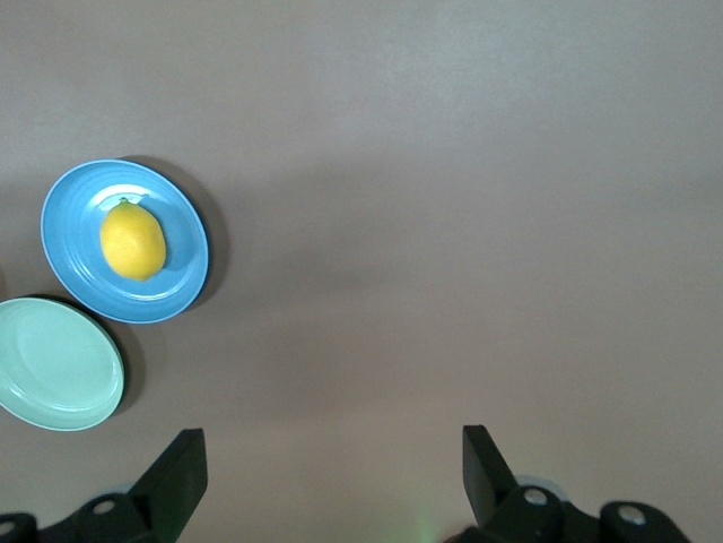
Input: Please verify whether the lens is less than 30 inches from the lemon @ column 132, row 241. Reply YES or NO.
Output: YES
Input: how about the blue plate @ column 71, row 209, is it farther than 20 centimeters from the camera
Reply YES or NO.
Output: YES
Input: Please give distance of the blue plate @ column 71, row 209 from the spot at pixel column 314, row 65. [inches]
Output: 12.9 inches
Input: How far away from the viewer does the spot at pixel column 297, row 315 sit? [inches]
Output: 21.7 inches
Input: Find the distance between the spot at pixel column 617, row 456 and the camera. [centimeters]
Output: 59.2 centimeters
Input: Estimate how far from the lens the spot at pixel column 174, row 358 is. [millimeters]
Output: 581 millimeters
